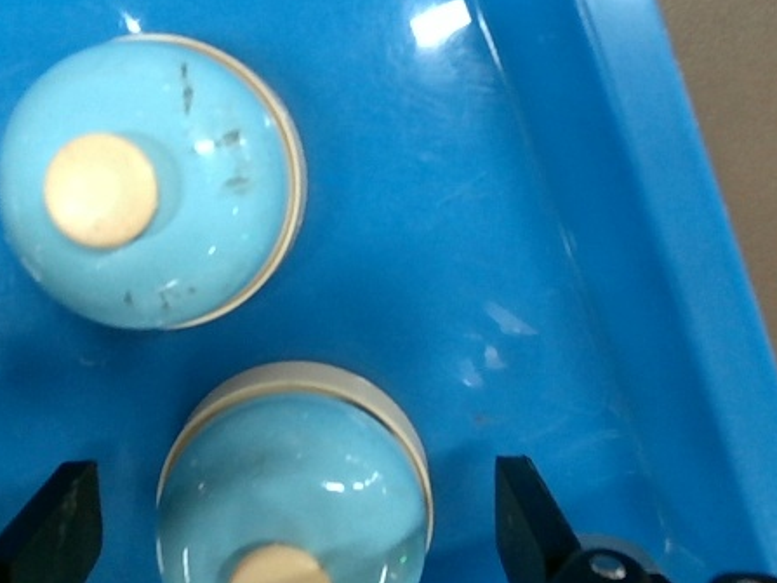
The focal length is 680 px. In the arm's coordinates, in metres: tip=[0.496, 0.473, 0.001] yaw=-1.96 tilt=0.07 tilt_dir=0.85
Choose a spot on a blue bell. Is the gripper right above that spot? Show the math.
Blue bell: pixel (294, 505)
Where the gripper would land: (296, 470)
Gap right in the picture ≈ 0.003 m
Gap up in the picture ≈ 0.008 m (as if seen from straight overhead; perspective puts the point's pixel below the landing spot)
Picture right, in the arm's axes = (cos(yaw), sin(yaw)) = (cos(-1.96), sin(-1.96)) = (-0.379, -0.925)
Picture up, in the arm's axes = (-sin(yaw), cos(yaw)) = (0.925, -0.379)
Move = gap right × picture right + gap up × picture up = 0.003 × (-0.379, -0.925) + 0.008 × (0.925, -0.379) = (0.006, -0.006) m
New position = tip + move = (0.496, 0.473) + (0.006, -0.006) = (0.502, 0.467) m
Length of the move = √(0.006² + (-0.006)²) = 0.008 m
Lined up (within 0.02 m)? 0.008 < 0.02, so yes
